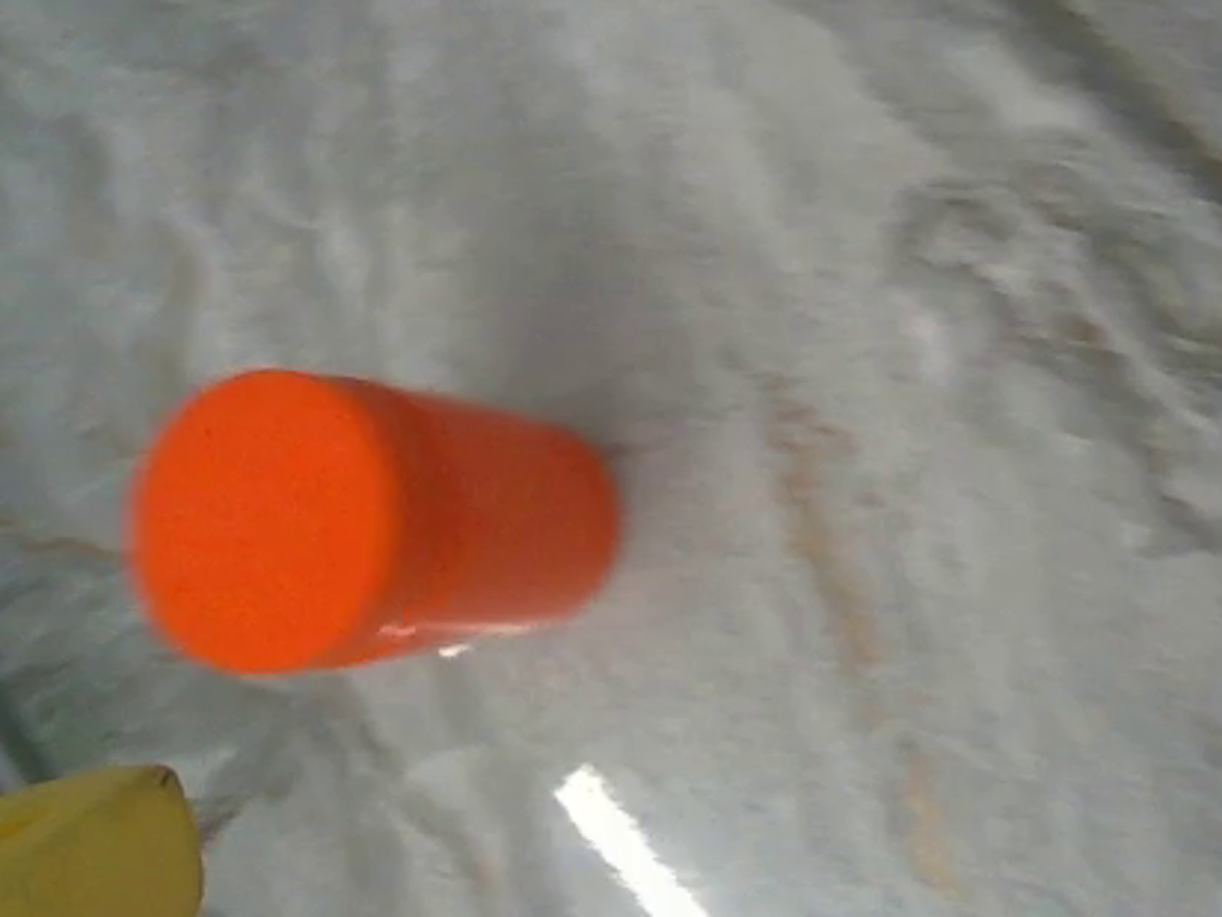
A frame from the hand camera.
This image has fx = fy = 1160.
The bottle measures 4.7 centimetres across.
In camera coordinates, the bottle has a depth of 18.5 centimetres.
